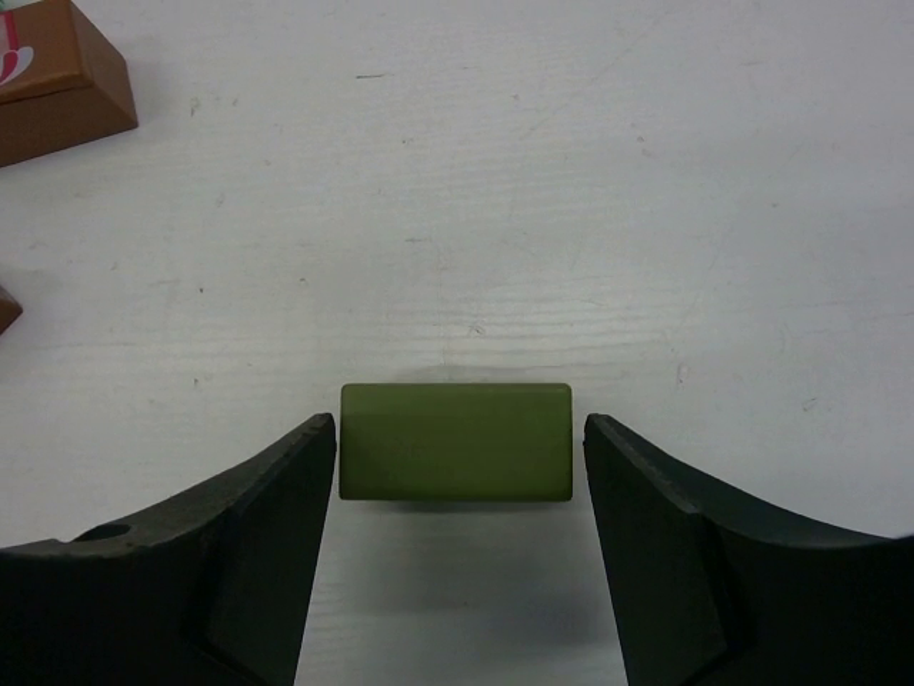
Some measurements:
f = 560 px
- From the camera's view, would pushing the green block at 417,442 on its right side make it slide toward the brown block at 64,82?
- Yes.
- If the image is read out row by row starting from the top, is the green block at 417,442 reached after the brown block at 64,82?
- Yes.
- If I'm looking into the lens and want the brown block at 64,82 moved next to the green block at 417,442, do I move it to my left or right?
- Left.
